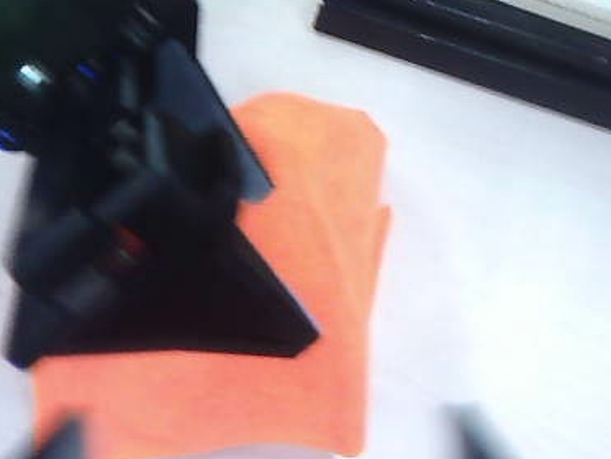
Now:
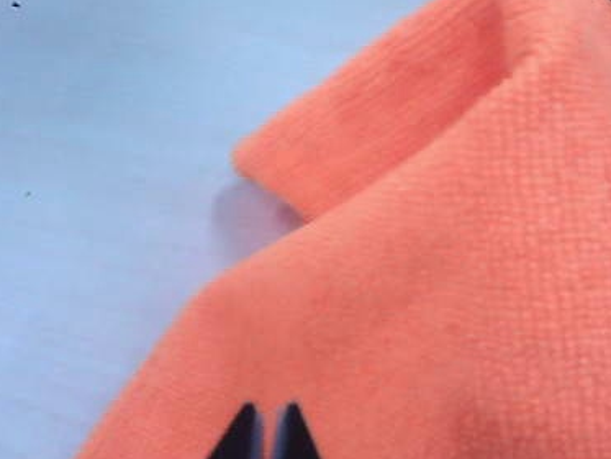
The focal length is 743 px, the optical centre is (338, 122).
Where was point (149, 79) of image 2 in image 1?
hidden
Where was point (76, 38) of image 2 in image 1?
out of view
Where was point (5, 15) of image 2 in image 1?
out of view
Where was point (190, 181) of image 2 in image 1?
hidden
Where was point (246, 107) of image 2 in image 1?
hidden
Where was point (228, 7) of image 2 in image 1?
out of view
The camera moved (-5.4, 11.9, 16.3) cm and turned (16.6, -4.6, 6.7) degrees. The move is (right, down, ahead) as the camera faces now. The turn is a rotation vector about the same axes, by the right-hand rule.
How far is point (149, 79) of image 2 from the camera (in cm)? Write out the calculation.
Same point in image 1: hidden, so can't triangulate
Depth by eye ≈ 31.0 cm
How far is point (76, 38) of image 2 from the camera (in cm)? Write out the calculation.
Same point in image 1: out of view, so can't triangulate
Depth by eye ≈ 32.8 cm
